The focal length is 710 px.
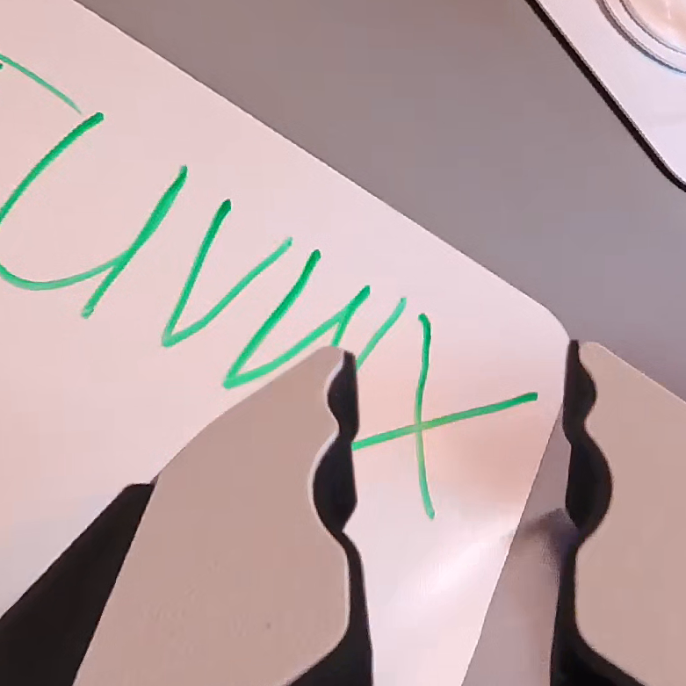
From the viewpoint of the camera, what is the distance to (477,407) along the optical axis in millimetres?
232

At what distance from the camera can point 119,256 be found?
22.4 cm

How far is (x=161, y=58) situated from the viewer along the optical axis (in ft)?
0.89

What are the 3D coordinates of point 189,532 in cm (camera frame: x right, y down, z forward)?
(-1.7, 2.3, 8.8)

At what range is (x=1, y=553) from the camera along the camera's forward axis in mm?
176

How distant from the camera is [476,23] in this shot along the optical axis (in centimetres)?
34.2

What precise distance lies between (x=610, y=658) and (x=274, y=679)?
33mm

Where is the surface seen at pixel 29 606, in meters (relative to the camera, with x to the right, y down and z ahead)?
(-0.032, 0.029, 0.081)

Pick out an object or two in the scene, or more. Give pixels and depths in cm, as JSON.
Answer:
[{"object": "white stand", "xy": [652, 30], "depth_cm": 37.2}]

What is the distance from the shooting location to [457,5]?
34.3 centimetres

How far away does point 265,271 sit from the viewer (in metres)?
0.24

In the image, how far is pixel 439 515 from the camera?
0.21m
